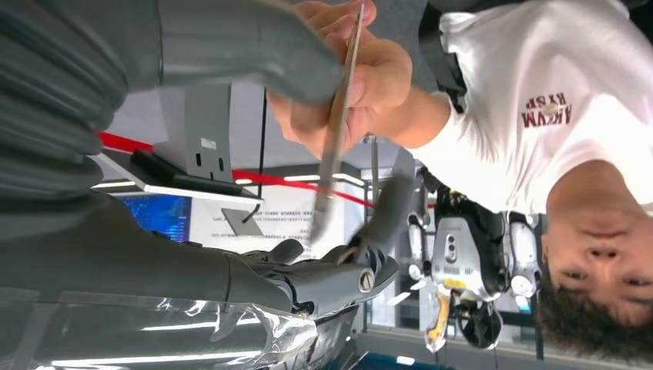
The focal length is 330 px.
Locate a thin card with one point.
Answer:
(335, 146)

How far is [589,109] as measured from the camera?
586 millimetres

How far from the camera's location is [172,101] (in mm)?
1052

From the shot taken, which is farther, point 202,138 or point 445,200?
point 445,200

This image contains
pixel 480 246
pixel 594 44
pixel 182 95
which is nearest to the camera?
pixel 594 44

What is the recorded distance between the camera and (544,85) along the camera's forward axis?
2.057 feet

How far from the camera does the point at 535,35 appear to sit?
63.5 cm

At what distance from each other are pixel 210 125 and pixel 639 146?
3.553ft

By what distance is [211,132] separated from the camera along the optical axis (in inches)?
43.35

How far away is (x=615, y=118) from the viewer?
1.906 ft

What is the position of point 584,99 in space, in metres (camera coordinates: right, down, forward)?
(0.466, -0.162, 0.591)

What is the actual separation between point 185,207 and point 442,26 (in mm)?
4986

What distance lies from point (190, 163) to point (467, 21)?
0.827 m

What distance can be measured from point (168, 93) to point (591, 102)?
3.602ft

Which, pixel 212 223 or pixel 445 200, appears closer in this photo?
pixel 445 200

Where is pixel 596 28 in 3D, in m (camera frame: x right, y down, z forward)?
(0.497, -0.295, 0.602)

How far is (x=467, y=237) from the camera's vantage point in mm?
1468

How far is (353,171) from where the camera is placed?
5.406 m
